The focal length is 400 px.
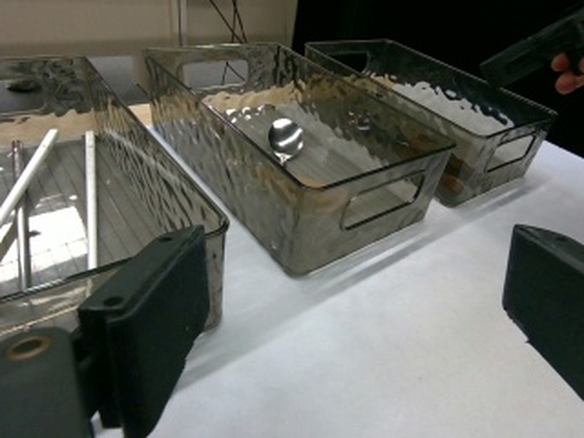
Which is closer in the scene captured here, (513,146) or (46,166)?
(46,166)

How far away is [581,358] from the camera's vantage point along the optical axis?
0.235 ft

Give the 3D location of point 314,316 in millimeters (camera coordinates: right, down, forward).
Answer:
(15, 63, 253)

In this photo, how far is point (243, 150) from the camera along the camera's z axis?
275 millimetres

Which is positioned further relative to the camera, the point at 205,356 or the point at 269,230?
the point at 269,230

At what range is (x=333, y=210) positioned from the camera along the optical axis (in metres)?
0.251

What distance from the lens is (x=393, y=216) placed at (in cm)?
30.5

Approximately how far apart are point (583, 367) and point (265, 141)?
0.381 metres

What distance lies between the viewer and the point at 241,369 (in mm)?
220

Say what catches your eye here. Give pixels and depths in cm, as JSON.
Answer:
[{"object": "metal spoon", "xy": [287, 137], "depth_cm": 39.4}]

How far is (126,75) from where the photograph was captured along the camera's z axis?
61.57 inches

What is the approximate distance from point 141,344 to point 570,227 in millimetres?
424

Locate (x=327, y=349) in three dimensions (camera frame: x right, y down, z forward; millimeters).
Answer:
(22, 78, 235)

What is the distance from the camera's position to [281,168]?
0.243 meters

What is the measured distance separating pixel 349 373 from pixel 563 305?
6.53 inches

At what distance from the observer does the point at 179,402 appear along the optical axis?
20.3 centimetres

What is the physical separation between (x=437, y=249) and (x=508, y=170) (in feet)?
0.503

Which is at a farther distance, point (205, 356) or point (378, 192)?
point (378, 192)
